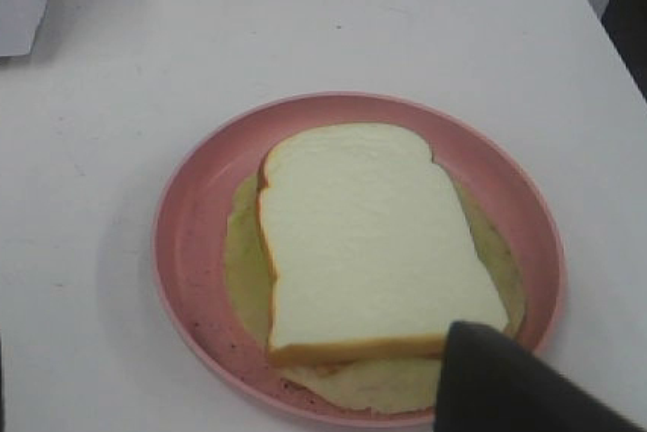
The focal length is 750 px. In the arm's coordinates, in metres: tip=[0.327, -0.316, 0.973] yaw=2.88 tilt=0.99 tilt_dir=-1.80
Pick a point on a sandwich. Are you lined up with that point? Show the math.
Sandwich: at (371, 235)
Spot straight below the gripper: below the image
Error right in the image ≈ 0.071 m
Error up in the image ≈ 0.151 m
Image right, in the arm's axes = (cos(yaw), sin(yaw)) = (cos(2.88), sin(2.88)) = (-0.966, 0.259)
Image up, in the arm's axes = (-sin(yaw), cos(yaw)) = (-0.259, -0.966)
Move = error right × image right + error up × image up = 0.071 × (-0.966, 0.259) + 0.151 × (-0.259, -0.966) = (-0.108, -0.127) m
New position = tip + move = (0.327, -0.316) + (-0.108, -0.127) = (0.219, -0.443) m
Distance to move = √((-0.108)² + (-0.127)²) = 0.167 m
Lined up (within 0.02 m)? 0.167 ≥ 0.02, so no
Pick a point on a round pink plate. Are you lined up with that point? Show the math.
Round pink plate: at (190, 228)
Spot straight below the gripper: below the image
Error right in the image ≈ -0.022 m
Error up in the image ≈ 0.185 m
Image right, in the arm's axes = (cos(yaw), sin(yaw)) = (cos(2.88), sin(2.88)) = (-0.966, 0.259)
Image up, in the arm's axes = (-sin(yaw), cos(yaw)) = (-0.259, -0.966)
Move = error right × image right + error up × image up = -0.022 × (-0.966, 0.259) + 0.185 × (-0.259, -0.966) = (-0.027, -0.184) m
New position = tip + move = (0.327, -0.316) + (-0.027, -0.184) = (0.300, -0.500) m
Distance to move = √((-0.027)² + (-0.184)²) = 0.186 m
Lined up (within 0.02 m)? 0.186 ≥ 0.02, so no
